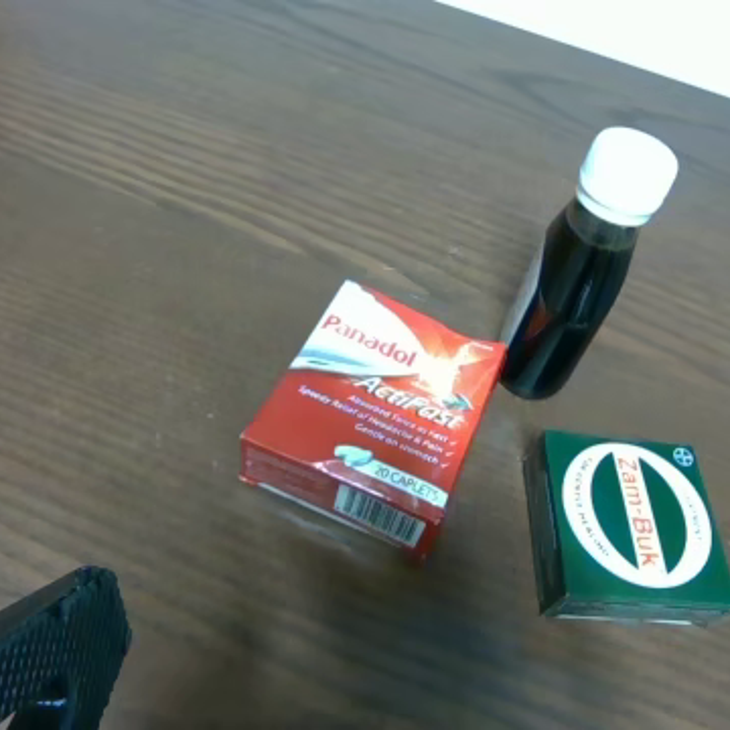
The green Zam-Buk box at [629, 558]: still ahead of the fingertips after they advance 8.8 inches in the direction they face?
no
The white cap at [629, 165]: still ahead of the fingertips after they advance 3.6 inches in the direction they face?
yes
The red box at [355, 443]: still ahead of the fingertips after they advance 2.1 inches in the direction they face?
yes
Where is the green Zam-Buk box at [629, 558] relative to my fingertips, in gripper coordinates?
right 2.8 inches, down 3.3 inches and forward 3.9 inches
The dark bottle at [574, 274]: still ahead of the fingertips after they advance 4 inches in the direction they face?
yes
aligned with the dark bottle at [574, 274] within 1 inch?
no
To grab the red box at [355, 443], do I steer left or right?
left
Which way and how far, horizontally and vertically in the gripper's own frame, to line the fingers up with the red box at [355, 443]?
left 0.8 inches and down 1.9 inches
